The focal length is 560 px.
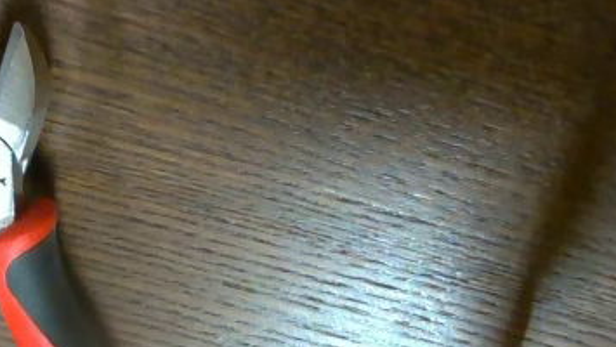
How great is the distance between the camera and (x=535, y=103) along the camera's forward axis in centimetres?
8.4

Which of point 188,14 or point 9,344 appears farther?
point 9,344

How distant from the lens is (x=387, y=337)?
4.06 inches

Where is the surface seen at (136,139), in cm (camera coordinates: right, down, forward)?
(-2.7, -0.5, 8.6)

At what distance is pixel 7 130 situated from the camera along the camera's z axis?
74 mm

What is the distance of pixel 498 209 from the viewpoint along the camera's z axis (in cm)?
9.2

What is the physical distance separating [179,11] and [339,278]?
0.166ft

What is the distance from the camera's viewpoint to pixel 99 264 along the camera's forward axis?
0.096 metres

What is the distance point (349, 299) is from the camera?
99mm

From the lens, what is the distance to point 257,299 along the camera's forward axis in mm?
99

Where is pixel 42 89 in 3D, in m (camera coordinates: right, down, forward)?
(-0.038, -0.012, 0.077)

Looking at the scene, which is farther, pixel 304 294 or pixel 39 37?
pixel 304 294

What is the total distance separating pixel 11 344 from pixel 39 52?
0.209 feet

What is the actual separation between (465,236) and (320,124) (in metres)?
0.030

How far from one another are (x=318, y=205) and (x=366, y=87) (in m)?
0.020

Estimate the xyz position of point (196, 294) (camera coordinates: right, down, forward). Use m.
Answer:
(-0.020, 0.022, 0.099)

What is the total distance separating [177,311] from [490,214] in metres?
0.056

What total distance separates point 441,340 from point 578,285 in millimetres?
24

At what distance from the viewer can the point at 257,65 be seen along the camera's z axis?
3.20 inches

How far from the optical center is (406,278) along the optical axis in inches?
3.83

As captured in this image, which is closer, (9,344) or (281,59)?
(281,59)
